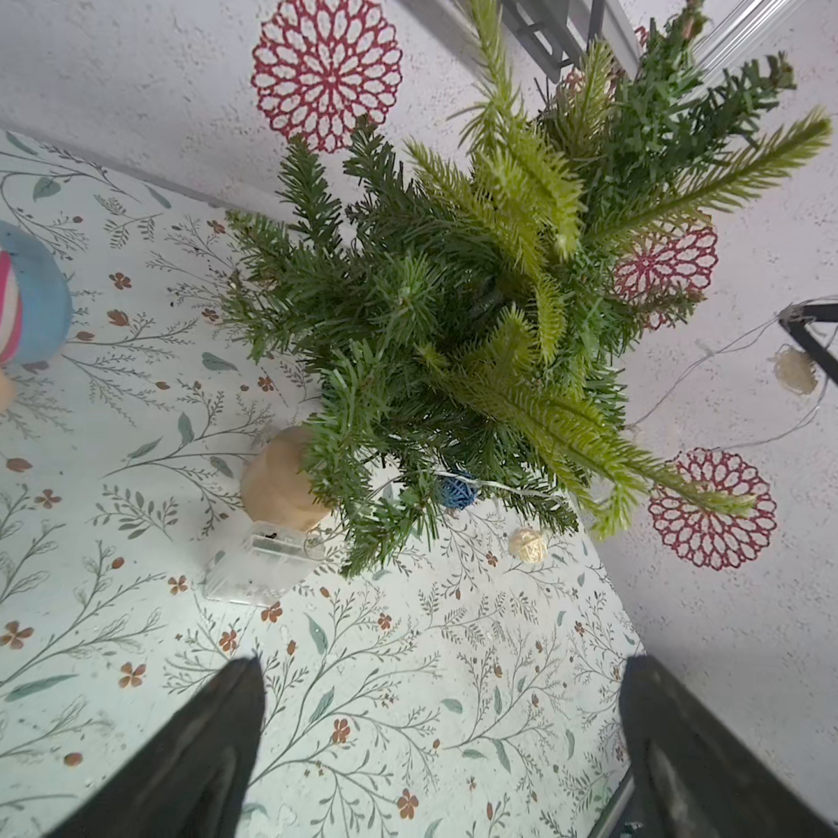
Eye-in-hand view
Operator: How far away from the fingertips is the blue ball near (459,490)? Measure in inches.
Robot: 8.7 inches
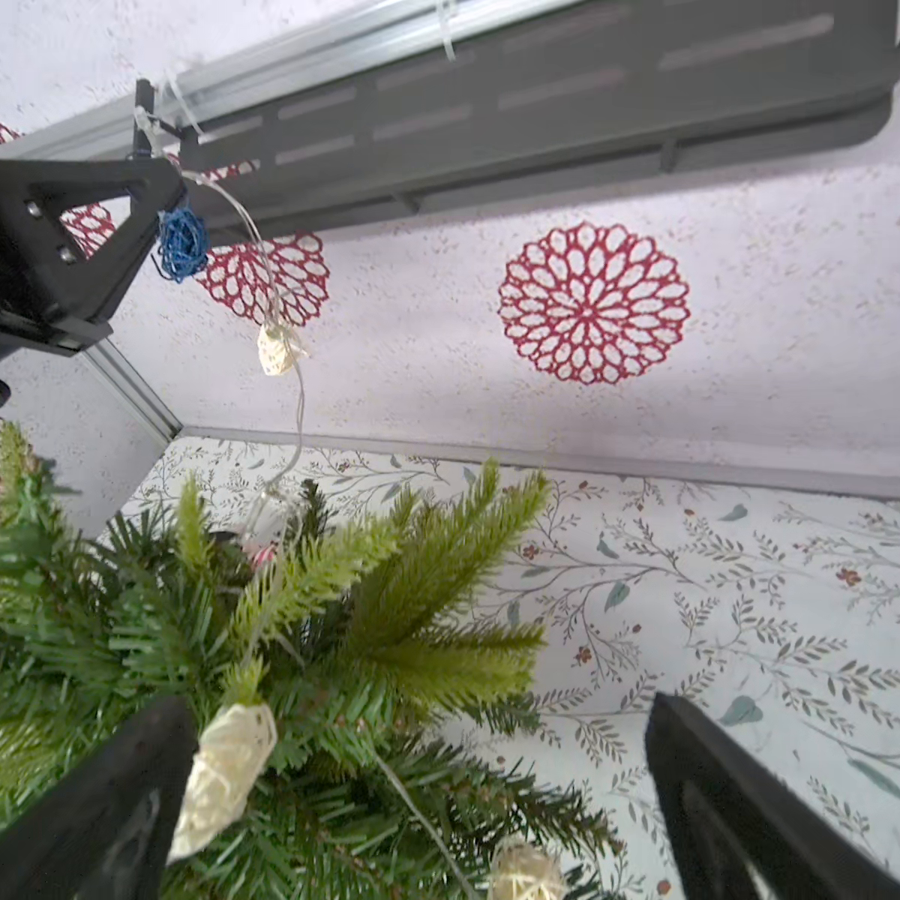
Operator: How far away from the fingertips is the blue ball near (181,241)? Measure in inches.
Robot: 9.1 inches
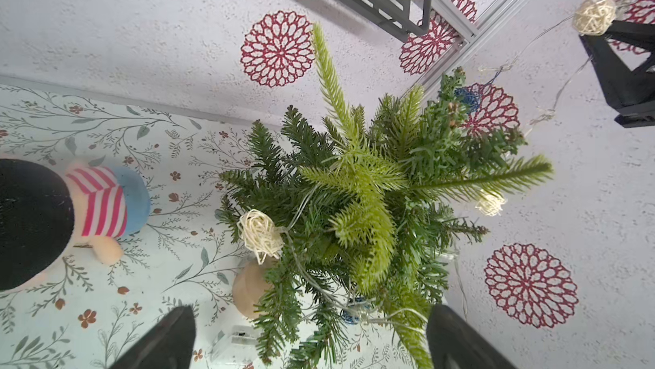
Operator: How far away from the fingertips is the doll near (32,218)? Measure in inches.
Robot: 12.2 inches
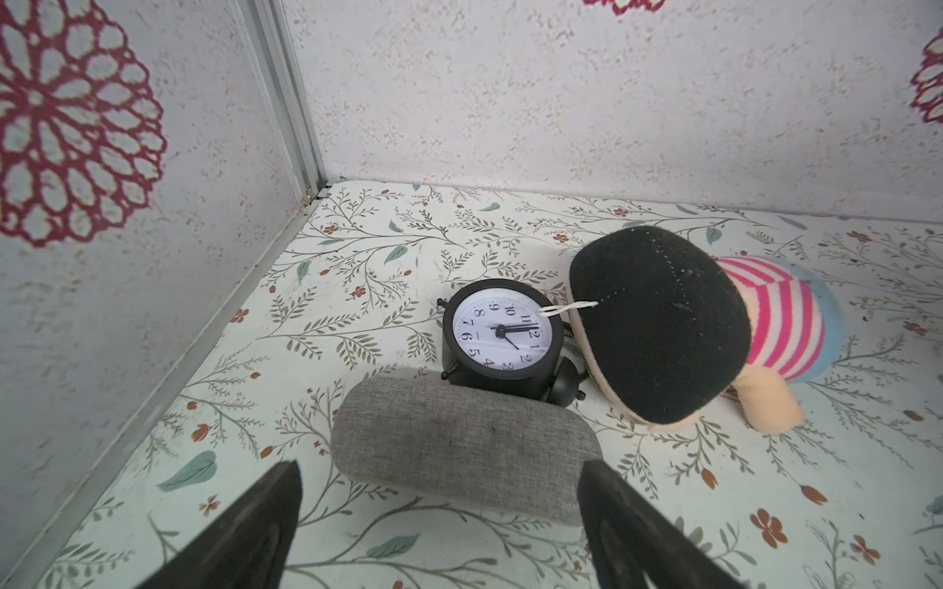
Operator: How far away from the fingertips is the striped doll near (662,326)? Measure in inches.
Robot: 5.9 inches
